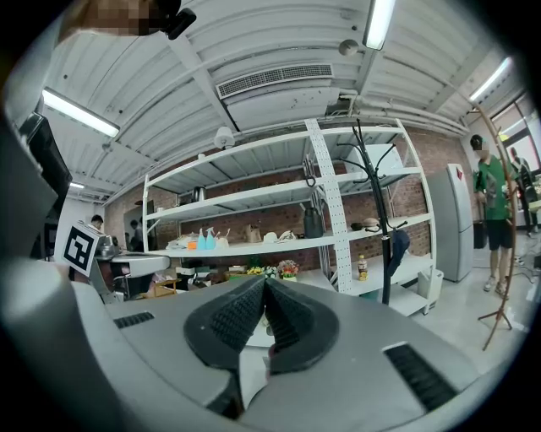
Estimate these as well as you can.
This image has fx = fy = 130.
> Is the distance from the camera to point (341, 271) greater than the distance to point (187, 133)?
no
> Taking 0.48 meters as the threshold, is point (225, 254) beyond it from the camera?
yes
> Distance of point (157, 193) from the lens? (Unit: metres)
2.06
> What is the depth value of point (347, 221)? (Unit: metres)
1.43
> Work out how far point (233, 167) is from the camera's viewpoint. (Unit: metres)
1.36
> Find the real distance, not the image one, between point (372, 149) and point (157, 193). (Unit: metres)
3.30
